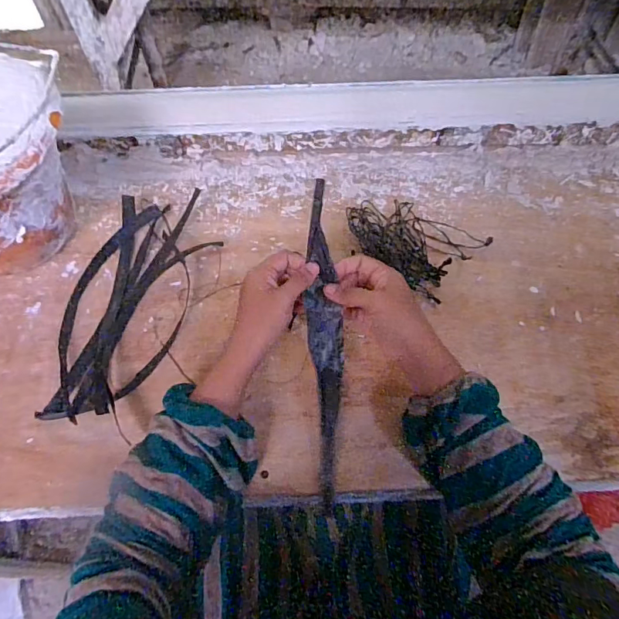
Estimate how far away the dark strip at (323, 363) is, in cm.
44.0
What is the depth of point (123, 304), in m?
0.522
